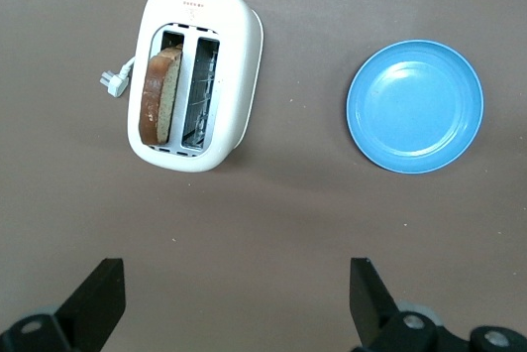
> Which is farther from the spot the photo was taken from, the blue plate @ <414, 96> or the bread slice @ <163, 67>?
The blue plate.
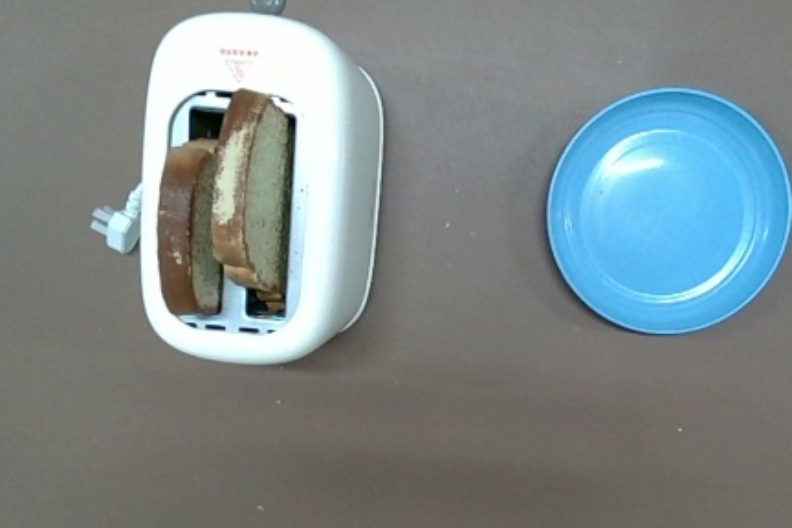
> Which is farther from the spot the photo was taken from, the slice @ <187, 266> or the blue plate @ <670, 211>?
The blue plate.
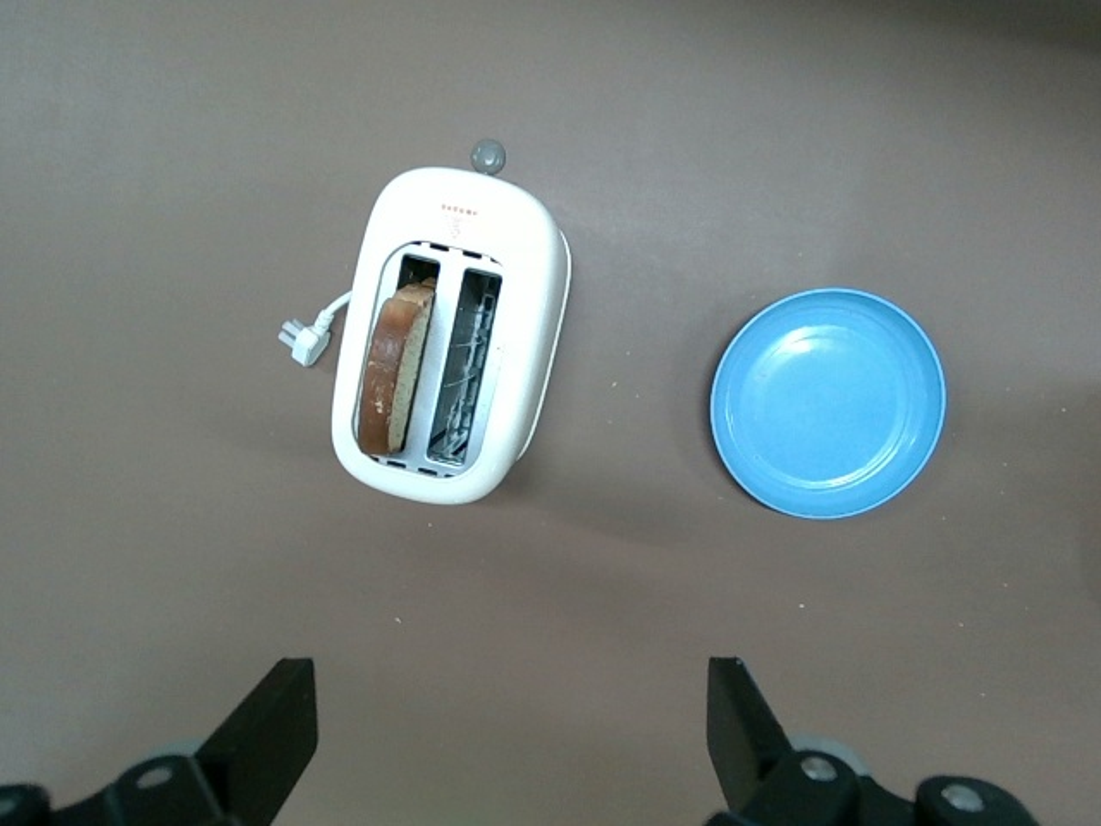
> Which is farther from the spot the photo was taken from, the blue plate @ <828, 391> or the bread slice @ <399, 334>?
The blue plate.
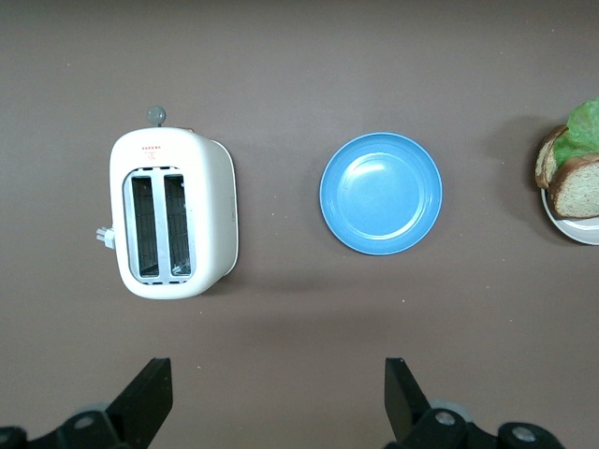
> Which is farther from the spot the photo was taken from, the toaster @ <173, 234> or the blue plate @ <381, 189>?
The blue plate.
